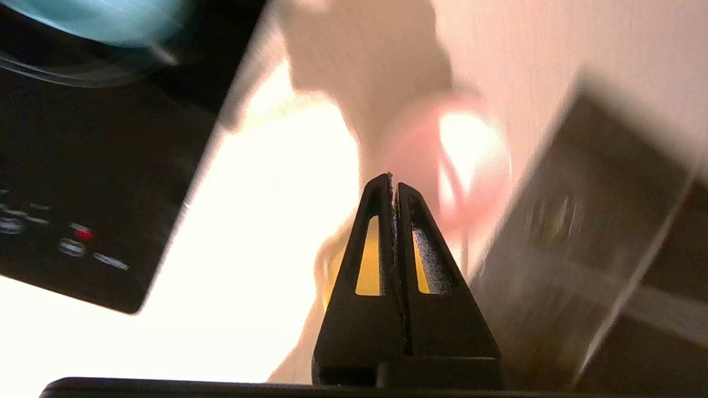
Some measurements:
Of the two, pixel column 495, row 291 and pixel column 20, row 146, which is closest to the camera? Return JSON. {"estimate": "pixel column 20, row 146"}
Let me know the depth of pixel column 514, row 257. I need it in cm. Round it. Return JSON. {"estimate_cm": 40}
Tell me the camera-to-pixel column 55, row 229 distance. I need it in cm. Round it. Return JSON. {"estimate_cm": 29}
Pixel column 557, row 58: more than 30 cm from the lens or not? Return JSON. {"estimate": true}
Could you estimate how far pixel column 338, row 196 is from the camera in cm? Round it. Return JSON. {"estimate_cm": 35}
